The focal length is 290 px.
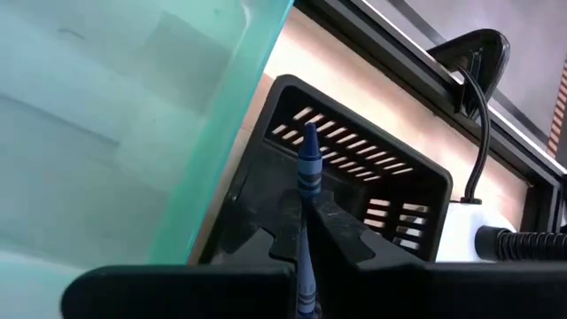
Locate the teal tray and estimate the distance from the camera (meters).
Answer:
(133,116), 0.144 meters

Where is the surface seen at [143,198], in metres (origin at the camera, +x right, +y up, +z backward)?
(-0.069, -0.021, -0.143)

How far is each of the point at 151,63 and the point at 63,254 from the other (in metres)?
0.100

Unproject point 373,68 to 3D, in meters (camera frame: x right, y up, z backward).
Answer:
(0.066, 0.064, -0.206)

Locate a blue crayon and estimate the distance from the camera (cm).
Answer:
(307, 168), 9.7 cm

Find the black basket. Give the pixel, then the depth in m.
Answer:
(354, 174), 0.182 m

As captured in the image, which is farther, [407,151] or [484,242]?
[484,242]

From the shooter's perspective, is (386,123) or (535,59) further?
(535,59)

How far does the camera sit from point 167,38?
15.3 cm

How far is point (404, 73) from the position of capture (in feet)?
0.674

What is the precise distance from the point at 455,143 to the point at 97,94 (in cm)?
25.1

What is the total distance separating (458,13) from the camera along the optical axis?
1.590m

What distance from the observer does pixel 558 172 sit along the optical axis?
0.875 feet

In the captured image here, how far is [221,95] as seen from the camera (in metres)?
0.162

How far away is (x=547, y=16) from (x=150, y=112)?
2.777 meters

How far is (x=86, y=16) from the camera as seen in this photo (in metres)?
0.139

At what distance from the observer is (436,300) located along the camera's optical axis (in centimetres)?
3.6

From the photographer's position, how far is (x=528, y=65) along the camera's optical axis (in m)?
1.827

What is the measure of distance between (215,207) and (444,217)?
0.121 m
